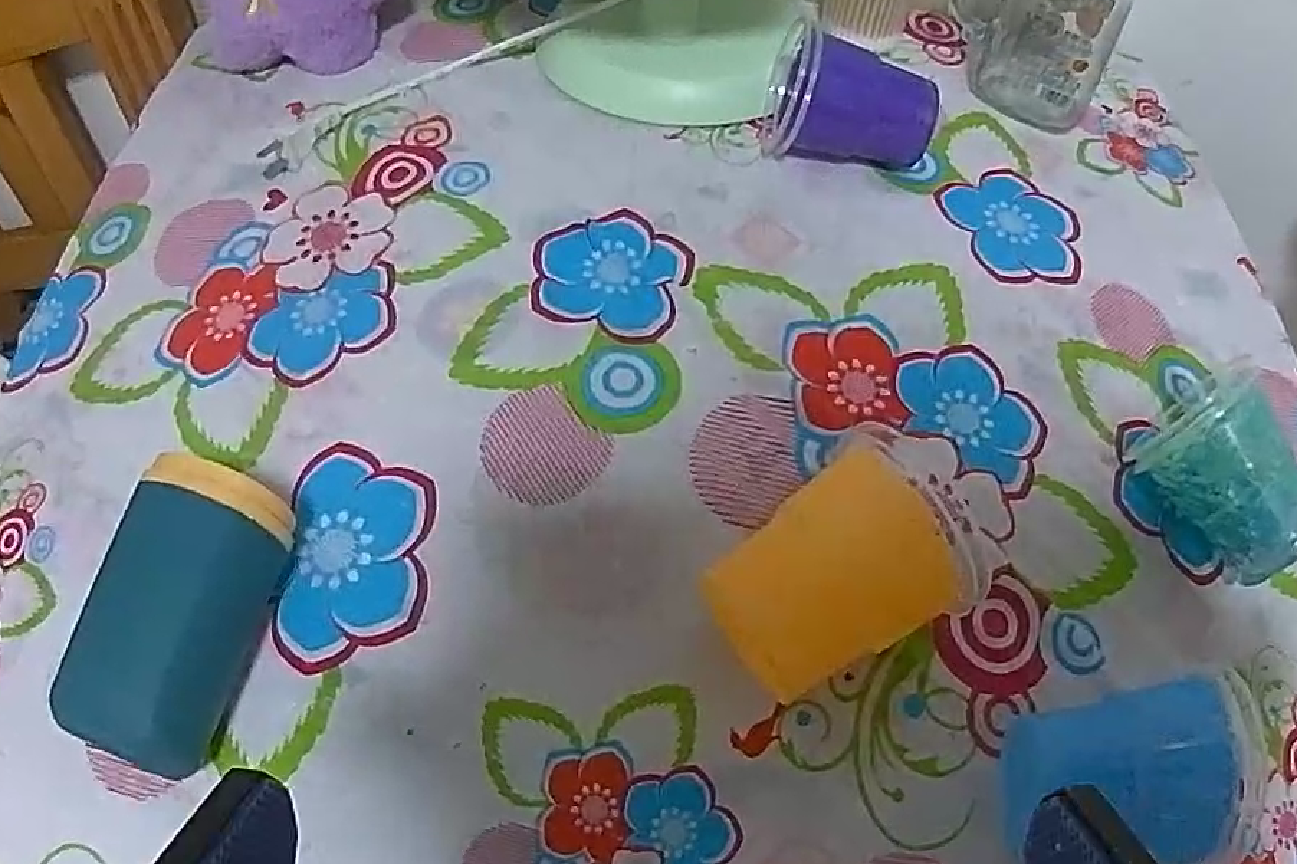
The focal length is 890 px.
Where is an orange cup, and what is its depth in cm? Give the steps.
Location: (824, 587)
Edges: (742, 666), (928, 501)
Span in pixels = √((928 - 742)² + (666 - 501)²) = 249 px
Real span ≈ 8.1 cm
Distance from the camera = focal length · real span / span in pixels = 890 · 8.1 / 249 = 29.0 cm
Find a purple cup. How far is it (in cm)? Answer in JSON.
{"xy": [853, 98], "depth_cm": 40.6}
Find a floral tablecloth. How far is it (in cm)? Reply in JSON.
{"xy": [503, 328], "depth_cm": 39.3}
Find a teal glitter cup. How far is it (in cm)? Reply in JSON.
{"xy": [1227, 479], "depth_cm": 31.2}
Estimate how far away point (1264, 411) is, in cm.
30.9
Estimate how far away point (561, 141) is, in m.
0.456
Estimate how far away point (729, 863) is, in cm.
29.1
